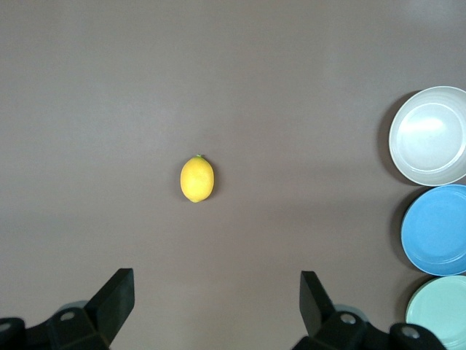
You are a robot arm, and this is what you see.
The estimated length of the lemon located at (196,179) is 8.7 cm.
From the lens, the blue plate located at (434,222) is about 56.7 cm away.
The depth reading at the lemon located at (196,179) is 51.2 cm.
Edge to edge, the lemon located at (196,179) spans 6.0 cm.
